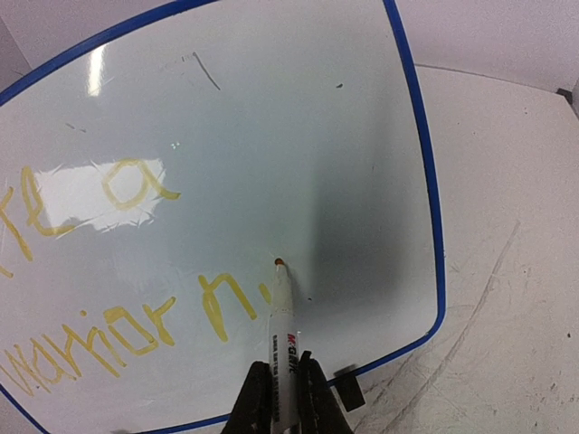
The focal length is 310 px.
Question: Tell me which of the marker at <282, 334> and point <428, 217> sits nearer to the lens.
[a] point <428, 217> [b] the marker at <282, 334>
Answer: [b] the marker at <282, 334>

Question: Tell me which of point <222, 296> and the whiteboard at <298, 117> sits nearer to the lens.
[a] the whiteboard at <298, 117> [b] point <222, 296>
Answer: [a] the whiteboard at <298, 117>

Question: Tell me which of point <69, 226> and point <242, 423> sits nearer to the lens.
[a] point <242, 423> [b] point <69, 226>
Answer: [a] point <242, 423>

